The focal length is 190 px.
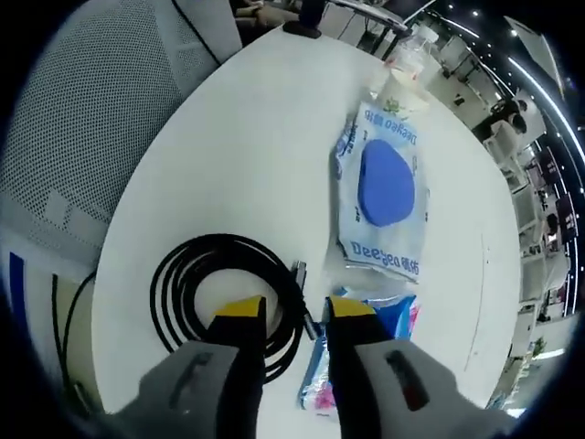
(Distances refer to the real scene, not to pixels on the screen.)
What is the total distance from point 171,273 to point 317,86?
0.989ft

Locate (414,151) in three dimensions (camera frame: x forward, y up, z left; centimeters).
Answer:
(22.7, 9.1, -16.9)

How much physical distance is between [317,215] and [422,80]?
2076 mm

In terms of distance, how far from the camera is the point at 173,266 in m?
0.121

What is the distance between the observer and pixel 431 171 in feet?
0.841

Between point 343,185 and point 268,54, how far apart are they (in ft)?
0.948

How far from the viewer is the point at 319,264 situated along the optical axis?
0.536ft

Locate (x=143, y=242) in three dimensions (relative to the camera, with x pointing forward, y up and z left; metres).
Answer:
(0.129, -0.024, 0.133)

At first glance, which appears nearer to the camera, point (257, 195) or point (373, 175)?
point (257, 195)

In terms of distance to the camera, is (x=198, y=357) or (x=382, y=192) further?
(x=382, y=192)

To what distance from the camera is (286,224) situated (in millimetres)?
168

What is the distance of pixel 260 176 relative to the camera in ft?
0.578

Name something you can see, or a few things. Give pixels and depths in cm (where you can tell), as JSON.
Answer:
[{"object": "coiled cable", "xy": [224, 302]}, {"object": "wipes pack", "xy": [382, 201], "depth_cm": 18.8}, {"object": "blue pouch", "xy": [393, 318], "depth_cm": 12.7}]

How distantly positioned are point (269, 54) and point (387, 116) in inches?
9.33

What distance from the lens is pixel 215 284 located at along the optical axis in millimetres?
137

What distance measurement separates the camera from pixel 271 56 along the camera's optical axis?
0.842 feet

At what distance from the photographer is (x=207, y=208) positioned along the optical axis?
154mm

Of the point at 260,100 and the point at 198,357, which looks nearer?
the point at 198,357
